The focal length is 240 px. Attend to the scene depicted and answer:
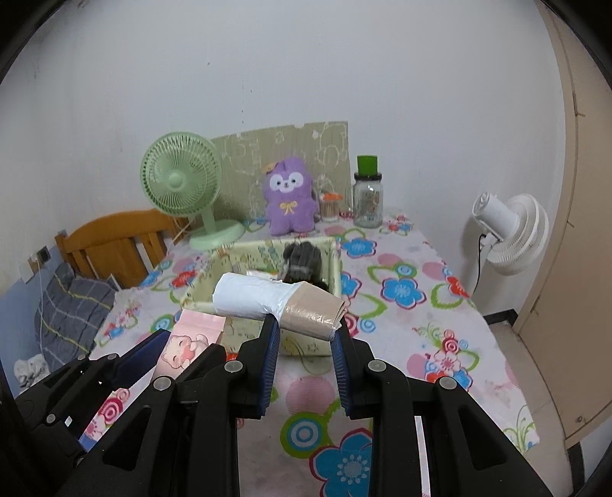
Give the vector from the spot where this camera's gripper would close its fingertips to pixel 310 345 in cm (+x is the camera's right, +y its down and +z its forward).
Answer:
(0.6, 6.6, 14.7)

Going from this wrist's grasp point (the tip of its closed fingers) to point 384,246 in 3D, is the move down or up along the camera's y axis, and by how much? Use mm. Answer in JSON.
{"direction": "up", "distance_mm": 72}

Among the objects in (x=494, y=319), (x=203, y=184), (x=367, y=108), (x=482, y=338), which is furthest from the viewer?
(x=494, y=319)

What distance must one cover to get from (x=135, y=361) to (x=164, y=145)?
19.50 inches

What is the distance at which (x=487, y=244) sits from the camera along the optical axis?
23.17 inches

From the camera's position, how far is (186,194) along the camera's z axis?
47.9 cm

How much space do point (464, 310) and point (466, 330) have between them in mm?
46

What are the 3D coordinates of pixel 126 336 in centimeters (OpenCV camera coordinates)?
(-33.8, 14.1, 33.8)

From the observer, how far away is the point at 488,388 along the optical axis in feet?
0.642

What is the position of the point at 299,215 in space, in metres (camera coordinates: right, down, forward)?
(-0.011, -0.119, 0.594)

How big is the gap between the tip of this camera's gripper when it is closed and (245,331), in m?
0.164

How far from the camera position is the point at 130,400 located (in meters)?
0.225

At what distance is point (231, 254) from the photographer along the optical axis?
385 mm

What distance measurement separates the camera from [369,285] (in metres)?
0.405

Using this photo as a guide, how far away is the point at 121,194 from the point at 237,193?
0.502m

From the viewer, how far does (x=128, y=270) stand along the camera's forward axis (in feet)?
2.757

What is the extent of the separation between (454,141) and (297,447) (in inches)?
33.68

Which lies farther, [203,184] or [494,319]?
[494,319]

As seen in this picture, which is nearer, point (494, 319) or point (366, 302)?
point (366, 302)

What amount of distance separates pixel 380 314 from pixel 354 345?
0.891 feet

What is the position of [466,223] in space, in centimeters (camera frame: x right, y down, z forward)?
(60.5, -14.4, 72.0)

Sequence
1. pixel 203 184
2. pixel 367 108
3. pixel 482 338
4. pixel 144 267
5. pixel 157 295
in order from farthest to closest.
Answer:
pixel 144 267 → pixel 367 108 → pixel 203 184 → pixel 157 295 → pixel 482 338

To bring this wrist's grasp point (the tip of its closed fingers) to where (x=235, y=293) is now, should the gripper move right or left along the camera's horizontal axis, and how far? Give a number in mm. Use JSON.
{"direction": "left", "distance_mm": 42}

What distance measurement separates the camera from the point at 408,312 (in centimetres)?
33.7

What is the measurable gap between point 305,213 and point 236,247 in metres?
0.267

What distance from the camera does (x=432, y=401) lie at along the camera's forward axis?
2.41 inches

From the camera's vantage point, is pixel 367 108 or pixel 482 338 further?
pixel 367 108
